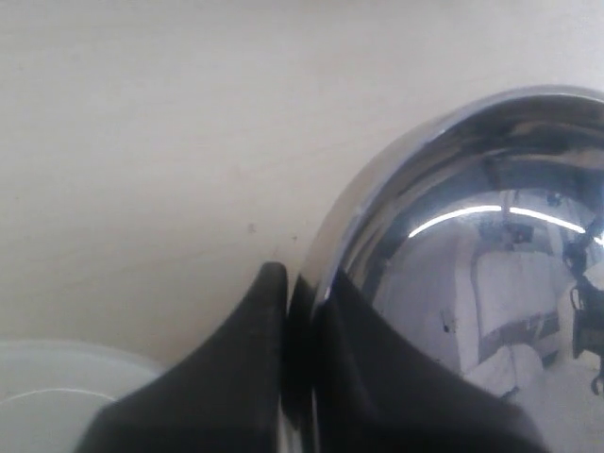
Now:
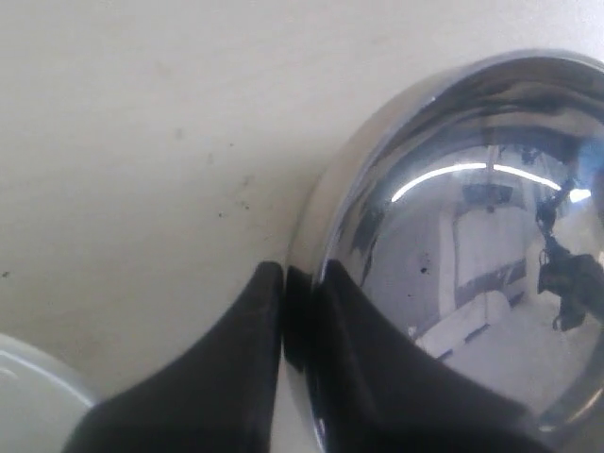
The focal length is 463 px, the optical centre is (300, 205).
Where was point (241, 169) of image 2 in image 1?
[303, 260]
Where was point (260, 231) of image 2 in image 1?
hidden
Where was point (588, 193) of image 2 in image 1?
out of view
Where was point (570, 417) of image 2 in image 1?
out of view
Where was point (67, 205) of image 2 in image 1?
[157, 291]
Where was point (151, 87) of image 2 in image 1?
[231, 190]
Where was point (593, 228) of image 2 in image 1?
out of view
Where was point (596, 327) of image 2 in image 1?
out of view
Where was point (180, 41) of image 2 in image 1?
[257, 152]
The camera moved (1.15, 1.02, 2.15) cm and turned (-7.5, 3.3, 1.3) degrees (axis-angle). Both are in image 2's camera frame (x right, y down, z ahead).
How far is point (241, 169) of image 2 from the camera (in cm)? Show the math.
Same point in image 1: (303, 260)
Lens distortion: small
Without the rotation = (303, 260) rotated by (7.5, -3.3, -1.3) degrees = (277, 199)
Disparity in x = 277 - 241 = 36 px
Pixels from centre = 277 - 300 = -23 px
Depth = (focal length · move right - pixels from centre · move ahead) / disparity = (463 · 1.15 - (-23) · 2.15) / 36 = (532.45 - (-49.45)) / 36 = 581.9 / 36 = 16.2 cm
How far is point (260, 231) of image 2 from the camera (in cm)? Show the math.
Same point in image 1: hidden, so can't triangulate
Depth ≈ 16.7 cm
